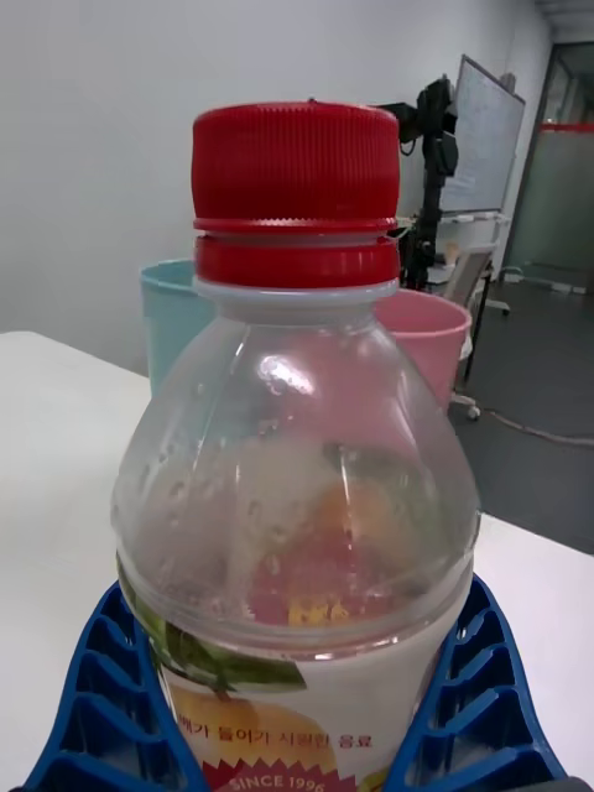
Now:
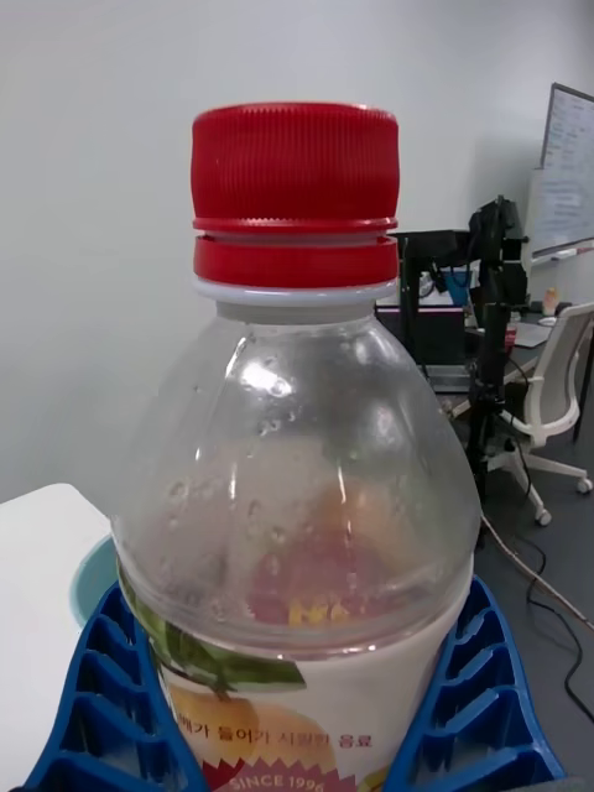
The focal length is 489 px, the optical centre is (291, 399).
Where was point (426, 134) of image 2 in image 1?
[353, 82]
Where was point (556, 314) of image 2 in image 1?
[456, 263]
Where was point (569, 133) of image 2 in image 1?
[475, 106]
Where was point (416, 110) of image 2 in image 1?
[346, 56]
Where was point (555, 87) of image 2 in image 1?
[464, 59]
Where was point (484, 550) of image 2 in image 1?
hidden
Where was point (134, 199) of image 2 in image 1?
[78, 85]
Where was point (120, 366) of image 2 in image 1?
[57, 260]
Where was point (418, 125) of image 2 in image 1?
[347, 71]
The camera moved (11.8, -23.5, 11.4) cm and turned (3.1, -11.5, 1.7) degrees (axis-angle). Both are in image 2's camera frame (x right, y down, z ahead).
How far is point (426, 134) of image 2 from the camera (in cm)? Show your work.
In image 1: (353, 82)
Lens distortion: too large to triangulate
Estimated depth: about 237.4 cm
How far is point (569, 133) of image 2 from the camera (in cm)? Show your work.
In image 1: (475, 106)
Lens distortion: too large to triangulate
Estimated depth: about 290.8 cm
